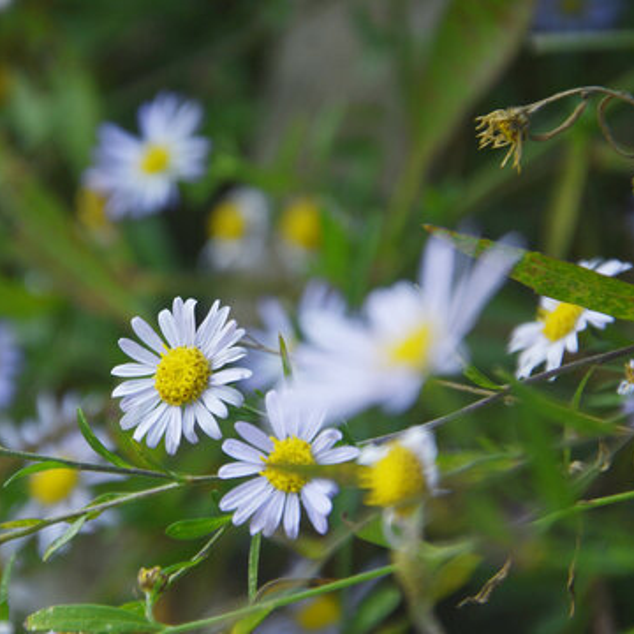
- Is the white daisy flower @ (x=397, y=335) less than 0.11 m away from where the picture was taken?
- No.
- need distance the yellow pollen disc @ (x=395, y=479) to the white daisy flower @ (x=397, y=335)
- 0.017 m.
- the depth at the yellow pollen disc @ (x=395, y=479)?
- 0.149 m.
